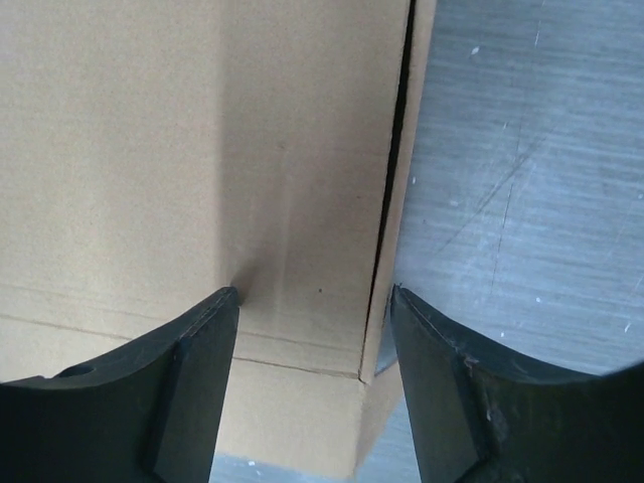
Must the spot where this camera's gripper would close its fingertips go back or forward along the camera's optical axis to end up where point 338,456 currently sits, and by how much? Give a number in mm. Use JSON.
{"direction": "forward", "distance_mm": 21}

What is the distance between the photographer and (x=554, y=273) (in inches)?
7.32

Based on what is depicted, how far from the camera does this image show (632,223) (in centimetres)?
17.2

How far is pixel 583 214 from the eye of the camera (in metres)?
0.174

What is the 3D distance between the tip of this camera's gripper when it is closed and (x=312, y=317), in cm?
0.9

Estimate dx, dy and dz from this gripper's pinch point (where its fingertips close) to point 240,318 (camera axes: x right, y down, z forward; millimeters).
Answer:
(-27, 10, 5)

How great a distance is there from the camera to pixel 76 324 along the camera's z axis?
16.7 cm

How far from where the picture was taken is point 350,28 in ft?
0.376

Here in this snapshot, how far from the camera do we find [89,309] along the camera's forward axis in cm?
16.4

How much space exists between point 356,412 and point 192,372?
8.7 centimetres

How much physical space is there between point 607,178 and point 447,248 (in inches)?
2.84

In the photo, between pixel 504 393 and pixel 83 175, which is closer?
pixel 504 393

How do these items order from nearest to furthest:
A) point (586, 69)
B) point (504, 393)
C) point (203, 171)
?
point (504, 393)
point (203, 171)
point (586, 69)

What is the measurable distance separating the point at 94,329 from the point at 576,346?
22.8 centimetres

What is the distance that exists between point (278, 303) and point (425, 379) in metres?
0.063

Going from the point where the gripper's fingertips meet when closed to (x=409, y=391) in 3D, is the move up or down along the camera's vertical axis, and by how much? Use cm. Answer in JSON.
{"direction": "down", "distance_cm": 2.8}

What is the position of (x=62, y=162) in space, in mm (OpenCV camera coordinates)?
(-92, -30, 142)

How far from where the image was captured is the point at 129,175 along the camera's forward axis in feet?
0.456

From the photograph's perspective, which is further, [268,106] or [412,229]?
[412,229]

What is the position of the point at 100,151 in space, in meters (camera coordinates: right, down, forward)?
(-0.076, -0.033, 0.138)

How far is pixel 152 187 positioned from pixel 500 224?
15.0 cm

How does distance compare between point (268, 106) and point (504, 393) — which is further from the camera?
point (268, 106)

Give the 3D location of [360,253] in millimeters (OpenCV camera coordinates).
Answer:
(15, 2, 136)

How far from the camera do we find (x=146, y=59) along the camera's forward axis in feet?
0.407

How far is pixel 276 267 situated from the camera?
143 mm

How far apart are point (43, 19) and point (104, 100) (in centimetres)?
3.1

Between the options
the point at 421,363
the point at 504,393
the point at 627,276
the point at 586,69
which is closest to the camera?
the point at 504,393
